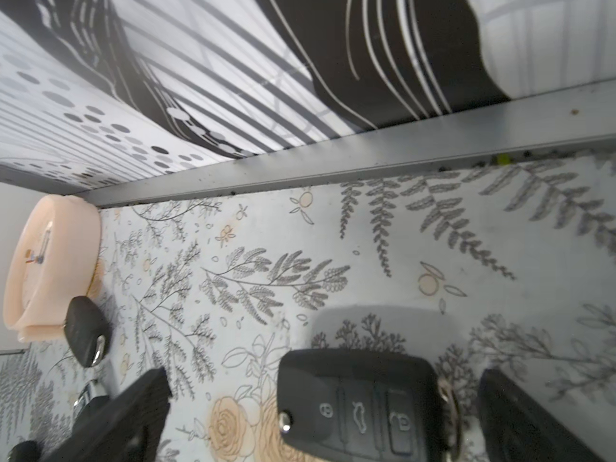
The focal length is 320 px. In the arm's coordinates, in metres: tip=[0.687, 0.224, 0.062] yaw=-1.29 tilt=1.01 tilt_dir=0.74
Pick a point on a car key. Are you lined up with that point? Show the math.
Car key: pixel (363, 417)
Going straight down, the gripper lands at: (359, 382)
Gap right in the image: about 0.000 m
Gap up in the image: about -0.009 m
Image right, in the arm's axes = (cos(yaw), sin(yaw)) = (cos(-1.29), sin(-1.29)) = (0.277, -0.961)
Image up, in the arm's axes = (-sin(yaw), cos(yaw)) = (0.961, 0.277)
Move = gap right * image right + gap up * image up = 0.000 * (0.277, -0.961) + (-0.009) * (0.961, 0.277) = (-0.009, -0.002) m
New position = tip + move = (0.687, 0.224) + (-0.009, -0.002) = (0.678, 0.222) m
Distance to move = sqrt((-0.009)^2 + (-0.002)^2) = 0.009 m
Lined up (within 0.02 m)? 0.009 < 0.02, so yes
